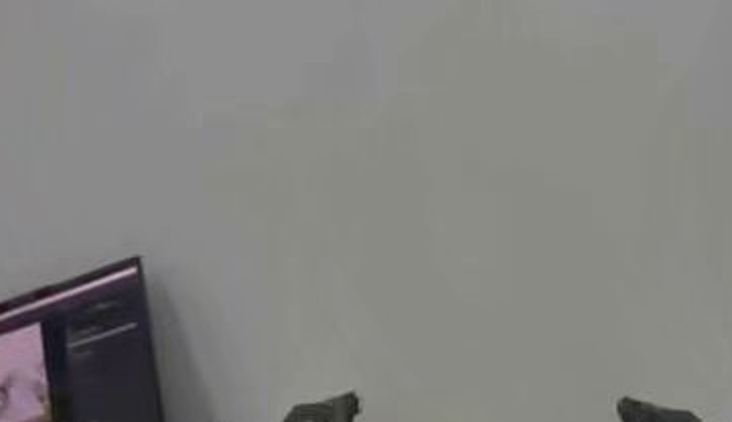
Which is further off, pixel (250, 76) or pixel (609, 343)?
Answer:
Pixel (250, 76)
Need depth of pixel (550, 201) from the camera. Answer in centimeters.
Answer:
64.9cm
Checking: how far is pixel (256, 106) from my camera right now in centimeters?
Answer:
76.4cm
